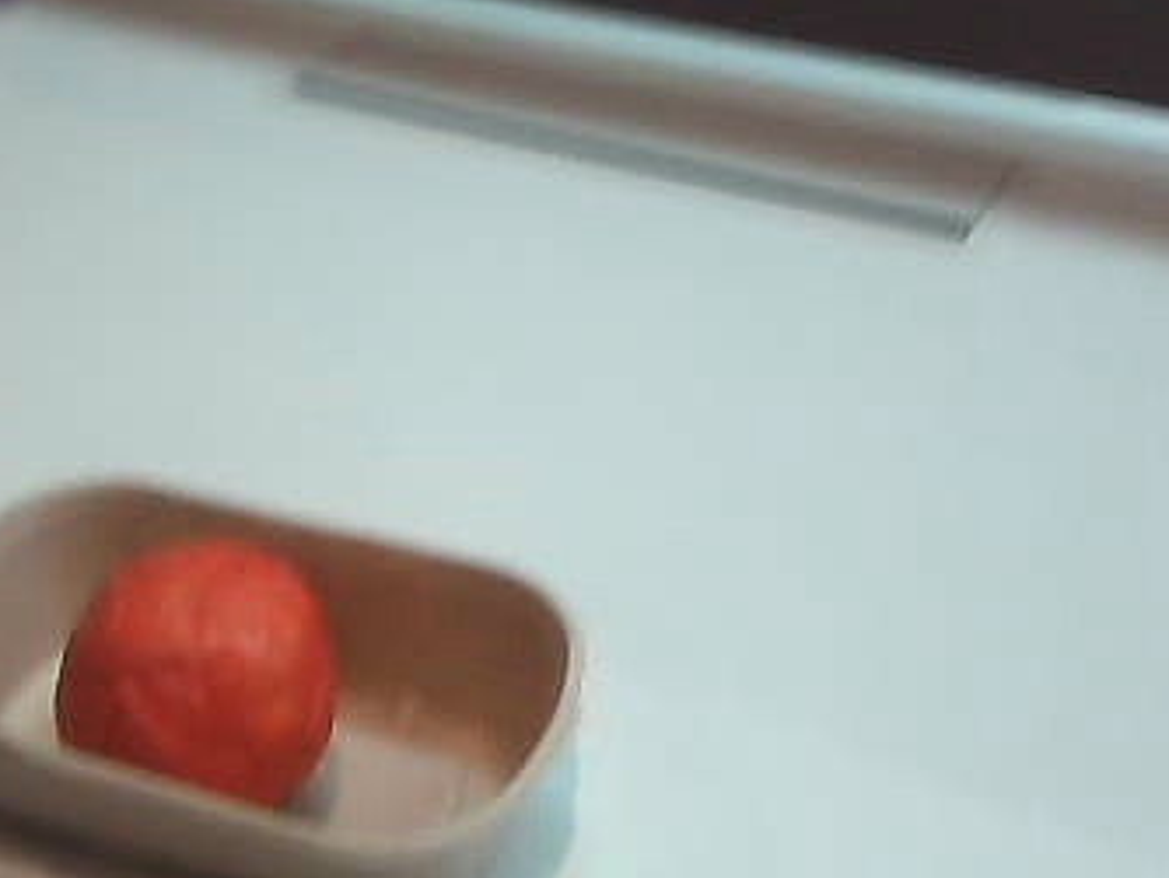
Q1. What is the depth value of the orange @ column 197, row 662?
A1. About 38.9 cm

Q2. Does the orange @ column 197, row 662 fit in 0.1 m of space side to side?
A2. Yes

